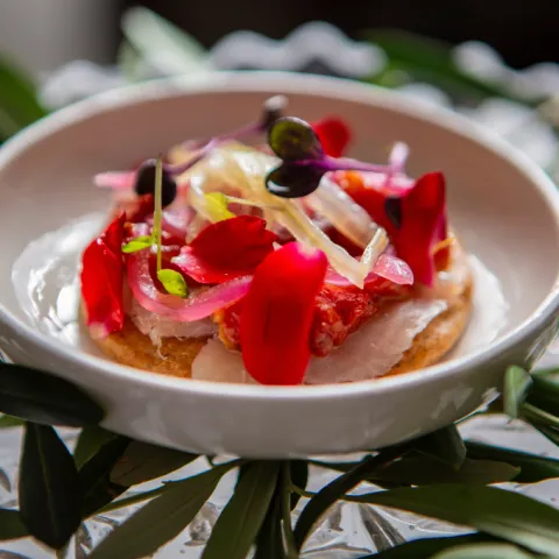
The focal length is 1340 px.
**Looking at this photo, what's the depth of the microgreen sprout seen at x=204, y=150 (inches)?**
11.8 in

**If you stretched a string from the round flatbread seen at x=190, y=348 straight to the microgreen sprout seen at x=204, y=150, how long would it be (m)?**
0.056 m

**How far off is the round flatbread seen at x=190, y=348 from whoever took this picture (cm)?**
26.2 cm

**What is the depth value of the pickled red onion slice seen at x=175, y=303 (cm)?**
26.0 cm

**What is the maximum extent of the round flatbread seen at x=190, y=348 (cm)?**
7.1 cm

